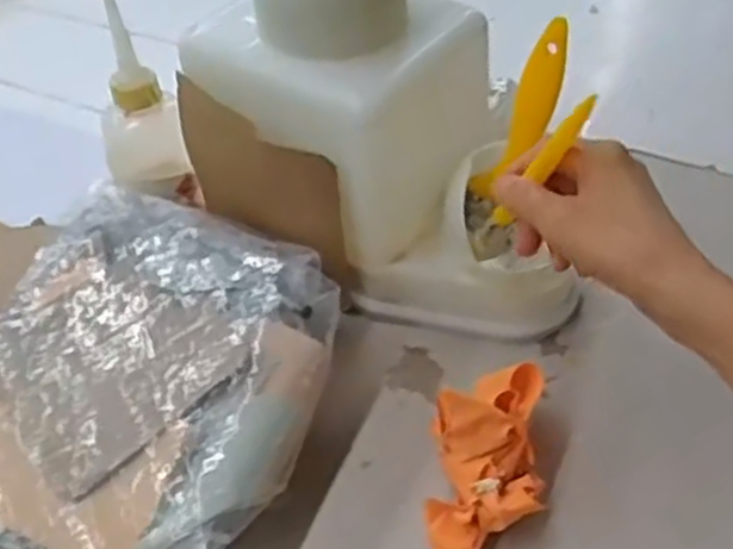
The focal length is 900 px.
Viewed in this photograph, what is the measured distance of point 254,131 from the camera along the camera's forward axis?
1.734 feet

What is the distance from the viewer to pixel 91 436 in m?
0.491

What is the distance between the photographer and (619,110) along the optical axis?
772 mm

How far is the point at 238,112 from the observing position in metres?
0.530

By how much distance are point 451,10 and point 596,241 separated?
19.9 centimetres

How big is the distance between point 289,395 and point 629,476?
0.191 m

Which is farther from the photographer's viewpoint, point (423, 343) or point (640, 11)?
point (640, 11)

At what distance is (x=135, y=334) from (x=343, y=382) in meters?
0.124

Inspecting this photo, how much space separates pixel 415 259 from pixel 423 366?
6.7 cm

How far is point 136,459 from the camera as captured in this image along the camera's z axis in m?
0.466

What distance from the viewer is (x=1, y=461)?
0.492 metres

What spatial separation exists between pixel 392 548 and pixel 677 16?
62.4 centimetres

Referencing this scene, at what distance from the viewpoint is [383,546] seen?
469 millimetres

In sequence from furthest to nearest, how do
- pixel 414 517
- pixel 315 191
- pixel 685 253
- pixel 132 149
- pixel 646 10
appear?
pixel 646 10 > pixel 132 149 > pixel 315 191 > pixel 414 517 > pixel 685 253

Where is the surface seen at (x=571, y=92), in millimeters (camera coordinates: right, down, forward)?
(189, -166, 820)

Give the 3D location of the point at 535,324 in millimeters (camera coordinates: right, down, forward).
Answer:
(108, 32, 566)

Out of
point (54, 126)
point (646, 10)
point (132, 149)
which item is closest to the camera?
point (132, 149)

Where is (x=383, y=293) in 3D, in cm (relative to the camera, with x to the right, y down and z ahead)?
(1.1, 1.3, 57.7)

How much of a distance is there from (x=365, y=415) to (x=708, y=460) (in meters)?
0.196

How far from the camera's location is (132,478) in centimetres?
46.2

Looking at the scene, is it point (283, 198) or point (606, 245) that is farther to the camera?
point (283, 198)

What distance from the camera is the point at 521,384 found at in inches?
19.65

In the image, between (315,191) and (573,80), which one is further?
(573,80)
